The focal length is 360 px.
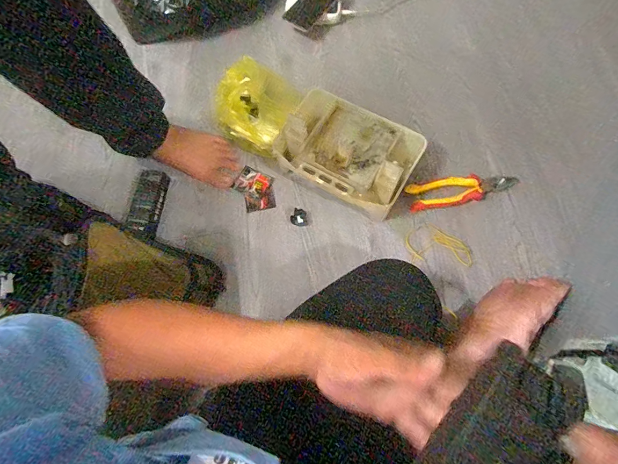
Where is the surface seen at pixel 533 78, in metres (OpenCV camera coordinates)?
(0.478, -0.326, 0.749)

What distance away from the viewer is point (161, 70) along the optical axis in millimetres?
790

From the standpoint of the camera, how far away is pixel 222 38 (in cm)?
79.9

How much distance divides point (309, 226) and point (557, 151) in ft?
1.675

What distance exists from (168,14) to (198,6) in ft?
0.227

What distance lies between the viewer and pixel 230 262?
0.663 meters

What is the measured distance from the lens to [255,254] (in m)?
0.668

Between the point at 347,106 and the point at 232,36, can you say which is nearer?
the point at 347,106

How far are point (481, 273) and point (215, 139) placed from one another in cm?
56.4

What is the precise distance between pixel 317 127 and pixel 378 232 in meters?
0.225

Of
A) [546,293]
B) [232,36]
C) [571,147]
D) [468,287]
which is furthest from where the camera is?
[232,36]

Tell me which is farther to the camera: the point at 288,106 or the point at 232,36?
the point at 232,36

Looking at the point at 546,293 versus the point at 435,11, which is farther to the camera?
the point at 435,11

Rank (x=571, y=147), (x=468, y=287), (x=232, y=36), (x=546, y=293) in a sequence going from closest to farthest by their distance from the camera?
(x=546, y=293) < (x=468, y=287) < (x=571, y=147) < (x=232, y=36)

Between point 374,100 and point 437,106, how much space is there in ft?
0.435

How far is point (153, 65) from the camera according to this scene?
31.49 inches

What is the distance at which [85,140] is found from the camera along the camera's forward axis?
809mm

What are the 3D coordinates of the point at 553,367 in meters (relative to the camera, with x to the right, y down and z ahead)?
(0.340, 0.187, 0.512)

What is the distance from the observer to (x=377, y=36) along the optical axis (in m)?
0.803

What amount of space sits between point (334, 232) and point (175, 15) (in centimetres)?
60.0

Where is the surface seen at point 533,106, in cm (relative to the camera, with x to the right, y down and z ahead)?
(46.4, -25.9, 73.0)

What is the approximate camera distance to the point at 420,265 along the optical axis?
643mm

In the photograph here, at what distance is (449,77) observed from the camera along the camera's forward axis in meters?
0.768
